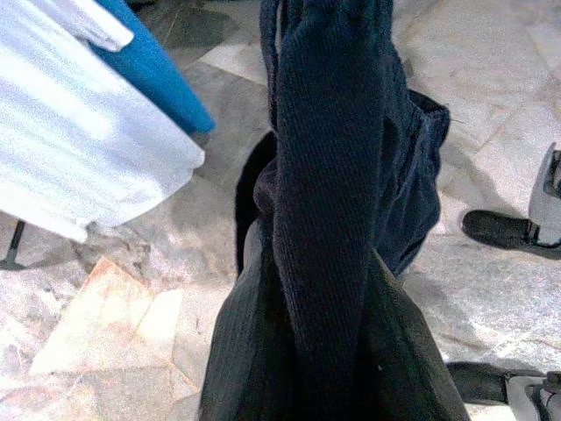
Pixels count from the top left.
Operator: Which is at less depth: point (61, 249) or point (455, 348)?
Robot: point (455, 348)
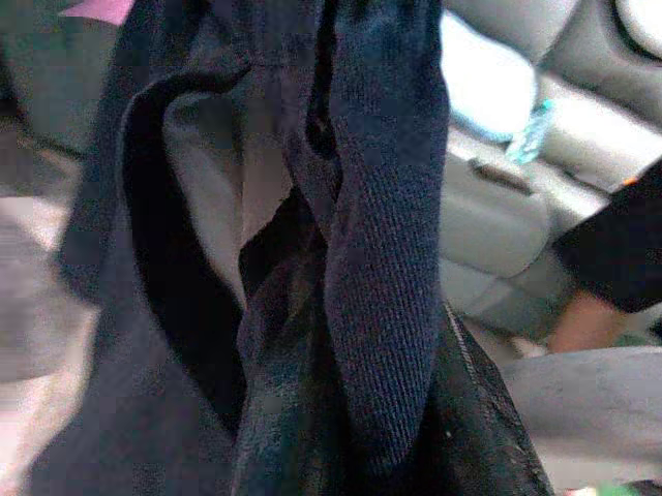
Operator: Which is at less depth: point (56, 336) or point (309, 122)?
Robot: point (309, 122)
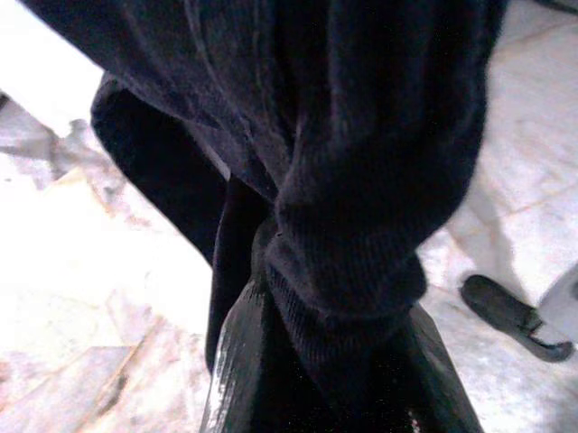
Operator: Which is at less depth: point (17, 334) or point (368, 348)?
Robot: point (368, 348)
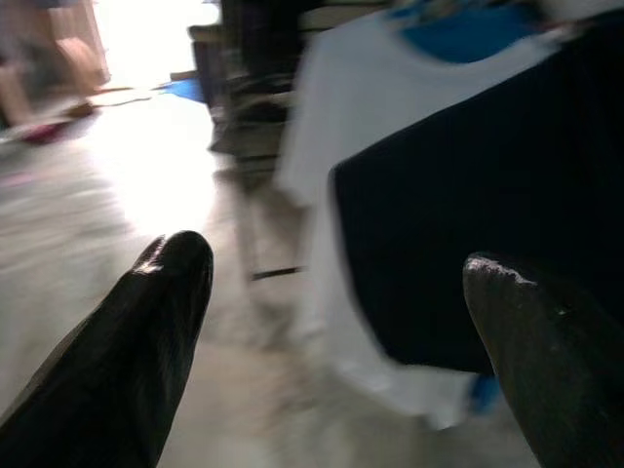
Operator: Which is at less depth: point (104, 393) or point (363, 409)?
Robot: point (104, 393)
